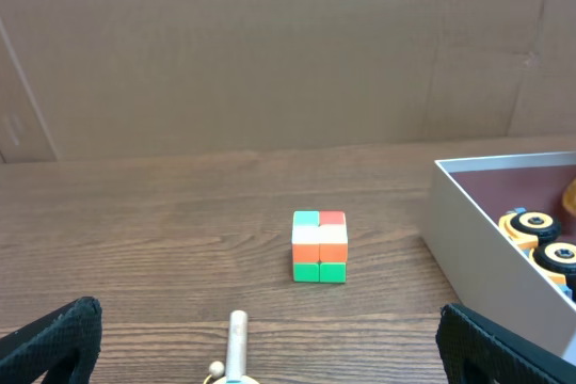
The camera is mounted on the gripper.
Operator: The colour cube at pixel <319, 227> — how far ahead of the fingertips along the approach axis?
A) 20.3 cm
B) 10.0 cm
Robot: A
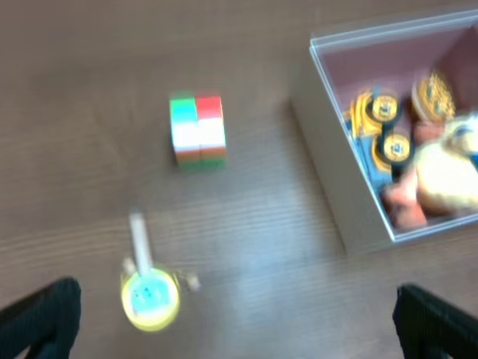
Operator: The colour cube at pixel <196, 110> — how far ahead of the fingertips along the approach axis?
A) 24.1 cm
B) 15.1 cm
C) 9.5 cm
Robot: A
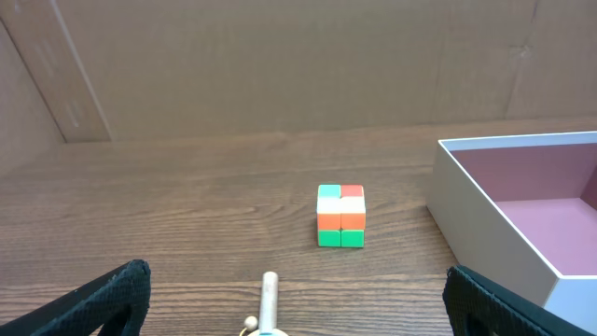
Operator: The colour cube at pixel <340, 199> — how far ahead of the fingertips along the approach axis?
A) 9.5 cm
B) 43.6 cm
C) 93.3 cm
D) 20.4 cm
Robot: D
